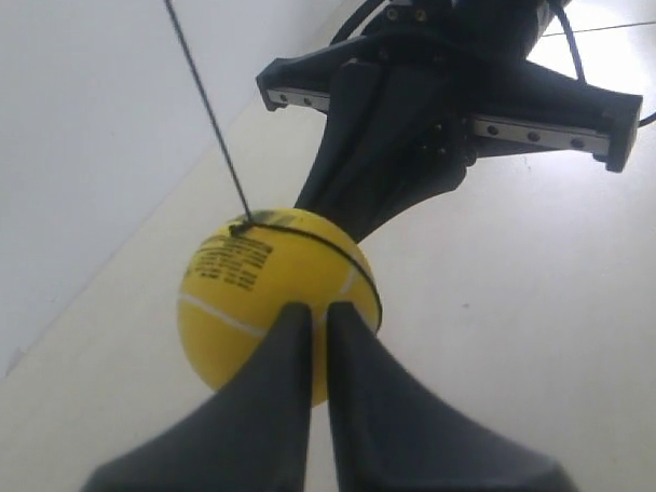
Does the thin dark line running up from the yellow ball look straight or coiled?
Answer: Straight
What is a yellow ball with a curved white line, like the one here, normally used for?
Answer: It is normally used for playing ball games such as tennis.
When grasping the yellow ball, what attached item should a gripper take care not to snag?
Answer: The dark cord
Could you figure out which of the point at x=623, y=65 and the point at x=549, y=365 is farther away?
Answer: the point at x=623, y=65
